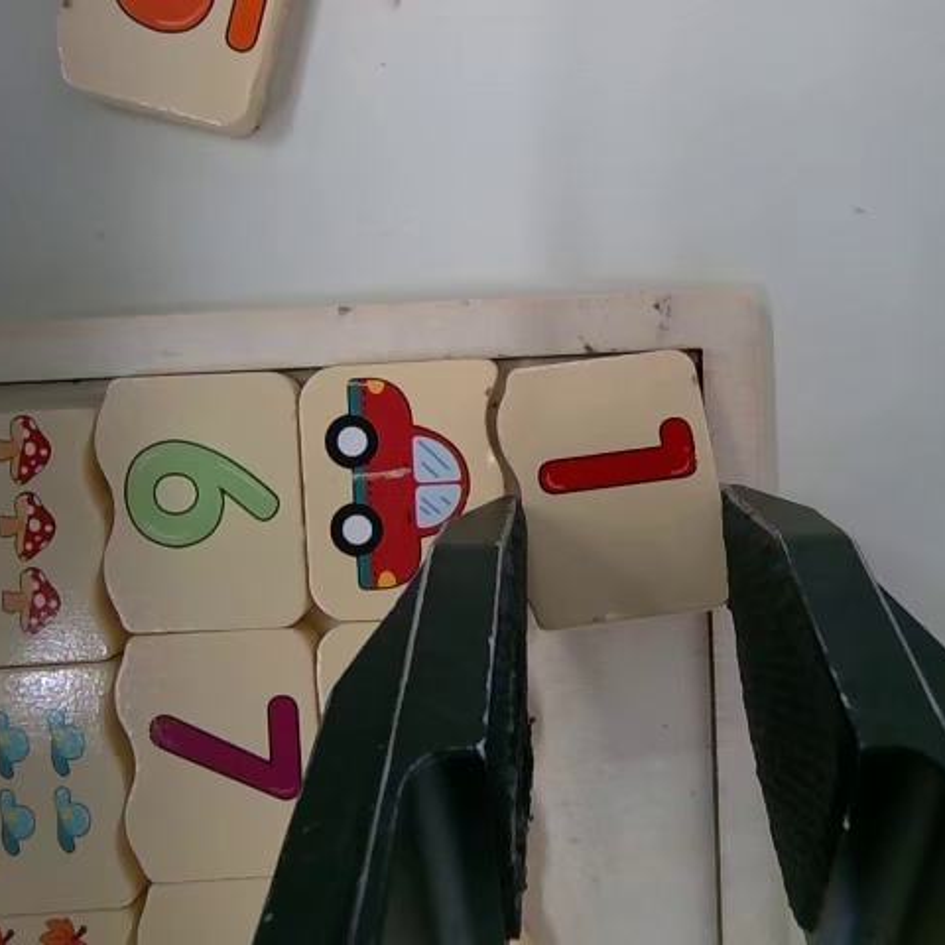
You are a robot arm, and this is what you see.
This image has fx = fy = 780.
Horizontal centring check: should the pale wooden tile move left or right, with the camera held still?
right
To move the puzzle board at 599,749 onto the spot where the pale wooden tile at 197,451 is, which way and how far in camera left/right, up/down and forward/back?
left by 5.7 centimeters, up by 4.4 centimeters and back by 0.5 centimeters
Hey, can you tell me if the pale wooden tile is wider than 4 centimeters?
no
